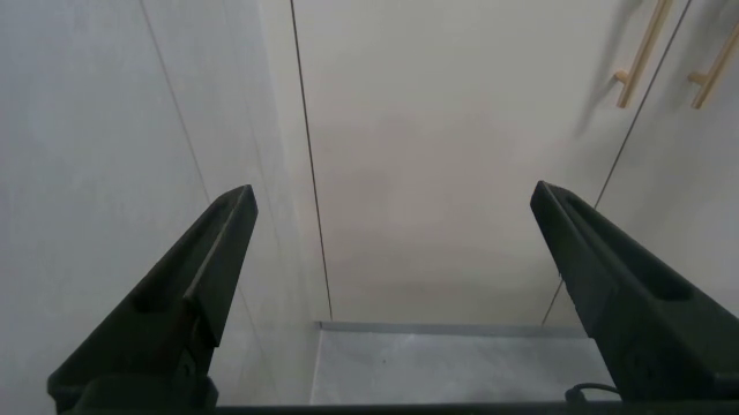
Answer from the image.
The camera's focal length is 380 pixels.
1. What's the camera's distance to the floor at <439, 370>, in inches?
29.2 inches
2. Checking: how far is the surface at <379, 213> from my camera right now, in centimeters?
53.3 centimeters
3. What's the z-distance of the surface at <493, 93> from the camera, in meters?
0.423 meters
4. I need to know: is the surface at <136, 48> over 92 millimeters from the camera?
Yes
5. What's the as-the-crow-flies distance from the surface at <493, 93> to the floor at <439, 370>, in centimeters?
55.0 centimeters
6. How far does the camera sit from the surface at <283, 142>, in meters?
0.461 meters
